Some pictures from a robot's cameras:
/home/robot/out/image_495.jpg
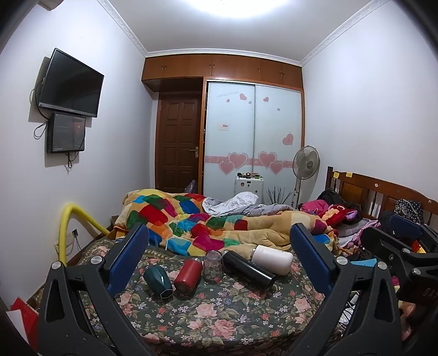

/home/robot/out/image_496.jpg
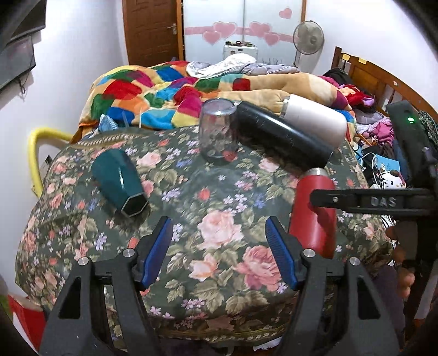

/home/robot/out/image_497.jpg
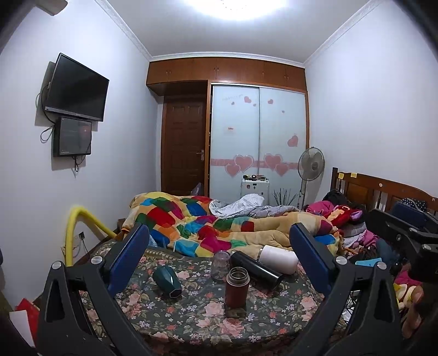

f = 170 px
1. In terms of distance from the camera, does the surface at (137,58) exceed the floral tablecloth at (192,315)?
Yes
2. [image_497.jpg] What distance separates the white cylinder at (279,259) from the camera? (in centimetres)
48 centimetres, roughly.
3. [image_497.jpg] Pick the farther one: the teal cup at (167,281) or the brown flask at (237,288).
The teal cup, by depth.
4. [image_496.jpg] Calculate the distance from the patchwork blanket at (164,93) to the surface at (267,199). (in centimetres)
~71 centimetres
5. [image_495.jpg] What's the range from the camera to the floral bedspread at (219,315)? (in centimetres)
It's 33 centimetres away.
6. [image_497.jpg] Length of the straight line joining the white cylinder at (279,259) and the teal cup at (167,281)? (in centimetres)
I'd say 36 centimetres.
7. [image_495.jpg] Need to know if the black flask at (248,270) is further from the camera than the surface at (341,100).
No
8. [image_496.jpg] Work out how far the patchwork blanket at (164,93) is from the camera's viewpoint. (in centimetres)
Estimated at 70 centimetres.
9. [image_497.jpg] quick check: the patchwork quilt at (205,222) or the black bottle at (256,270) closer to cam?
the black bottle
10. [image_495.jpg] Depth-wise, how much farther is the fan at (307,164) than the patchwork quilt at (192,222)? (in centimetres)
It's 82 centimetres deeper.
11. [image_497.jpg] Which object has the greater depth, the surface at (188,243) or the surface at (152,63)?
Probably the surface at (152,63).
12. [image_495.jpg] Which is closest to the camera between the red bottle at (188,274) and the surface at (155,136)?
The red bottle at (188,274) sits closer.
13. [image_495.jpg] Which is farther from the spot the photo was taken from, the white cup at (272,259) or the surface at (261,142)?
The surface at (261,142) is the farther one.
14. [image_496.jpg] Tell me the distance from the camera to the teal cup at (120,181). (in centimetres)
About 19 centimetres.
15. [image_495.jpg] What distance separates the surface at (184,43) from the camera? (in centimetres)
I'd say 187 centimetres.
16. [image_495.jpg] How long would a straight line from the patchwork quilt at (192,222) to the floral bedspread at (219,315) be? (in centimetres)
It comes to 75 centimetres.
